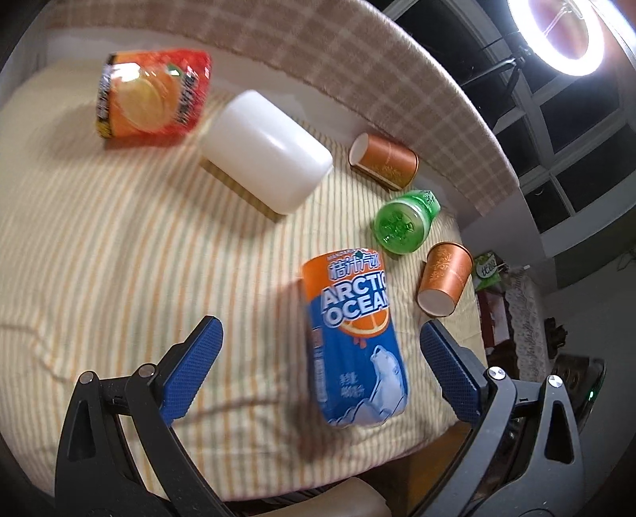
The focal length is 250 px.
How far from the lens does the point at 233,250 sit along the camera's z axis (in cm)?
18.5

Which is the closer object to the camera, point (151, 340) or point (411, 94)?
point (151, 340)

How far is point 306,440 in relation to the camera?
0.485 ft

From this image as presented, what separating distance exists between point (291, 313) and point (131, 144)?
212 mm

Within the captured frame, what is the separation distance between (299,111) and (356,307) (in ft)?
0.893

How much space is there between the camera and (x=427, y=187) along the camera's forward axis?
1.445ft

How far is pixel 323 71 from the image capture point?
0.782 feet

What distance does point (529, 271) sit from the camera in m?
0.831

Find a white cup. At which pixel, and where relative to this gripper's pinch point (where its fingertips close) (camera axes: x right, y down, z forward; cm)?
[266, 151], offset (-3.8, -10.9, 3.7)

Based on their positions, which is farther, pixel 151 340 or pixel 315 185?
pixel 315 185

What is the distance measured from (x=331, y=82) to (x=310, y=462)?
39.2cm

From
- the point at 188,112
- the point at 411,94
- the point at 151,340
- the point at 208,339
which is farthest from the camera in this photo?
the point at 411,94

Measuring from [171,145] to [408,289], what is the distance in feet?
1.031

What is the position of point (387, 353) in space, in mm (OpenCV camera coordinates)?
(45, 66, 146)

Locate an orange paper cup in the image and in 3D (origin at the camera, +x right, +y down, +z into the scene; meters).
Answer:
[445,278], at (0.154, 0.032, 0.271)

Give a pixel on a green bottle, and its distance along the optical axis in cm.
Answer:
(405, 222), 26.7 cm

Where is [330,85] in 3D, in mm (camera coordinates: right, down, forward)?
(14, -208, 255)

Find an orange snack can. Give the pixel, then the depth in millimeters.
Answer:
[151,95], 123 millimeters

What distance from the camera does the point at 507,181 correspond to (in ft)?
1.296

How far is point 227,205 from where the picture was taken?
0.649ft

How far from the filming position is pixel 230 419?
128 millimetres

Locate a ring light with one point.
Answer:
(564, 35)
